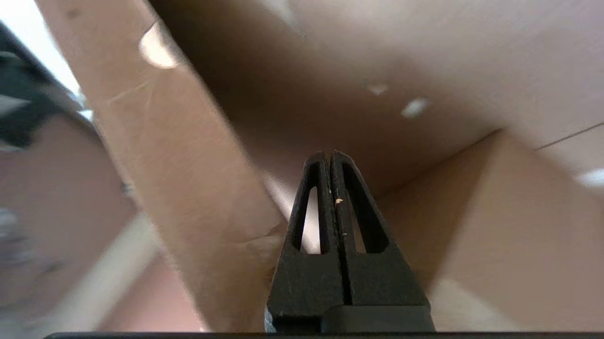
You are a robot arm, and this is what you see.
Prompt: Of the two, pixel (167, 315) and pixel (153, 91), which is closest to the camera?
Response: pixel (153, 91)

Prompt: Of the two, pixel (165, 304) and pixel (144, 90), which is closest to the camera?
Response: pixel (144, 90)

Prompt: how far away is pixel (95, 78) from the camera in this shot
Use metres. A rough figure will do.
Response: 0.15 m

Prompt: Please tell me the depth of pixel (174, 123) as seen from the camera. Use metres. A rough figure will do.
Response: 0.15 m

